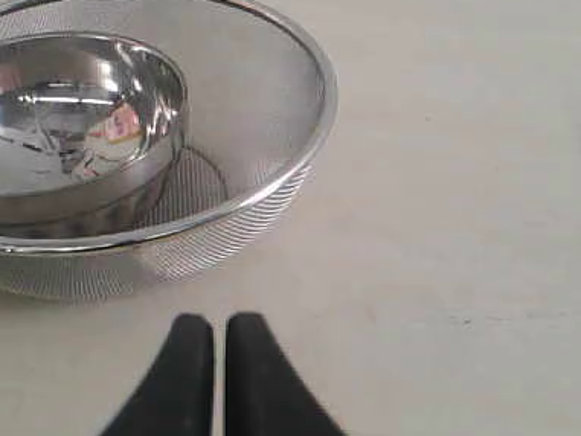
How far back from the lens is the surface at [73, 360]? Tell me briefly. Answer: About 32 cm from the camera.
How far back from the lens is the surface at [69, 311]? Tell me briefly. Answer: About 34 cm from the camera.
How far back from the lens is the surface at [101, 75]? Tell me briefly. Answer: About 38 cm from the camera.
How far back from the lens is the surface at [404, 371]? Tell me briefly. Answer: About 33 cm from the camera.
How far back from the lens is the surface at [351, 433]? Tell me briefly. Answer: About 30 cm from the camera.
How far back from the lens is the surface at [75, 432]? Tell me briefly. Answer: About 30 cm from the camera.
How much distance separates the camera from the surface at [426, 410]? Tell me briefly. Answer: 31 cm.
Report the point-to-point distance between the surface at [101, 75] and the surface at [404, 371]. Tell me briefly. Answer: That's roughly 21 cm.
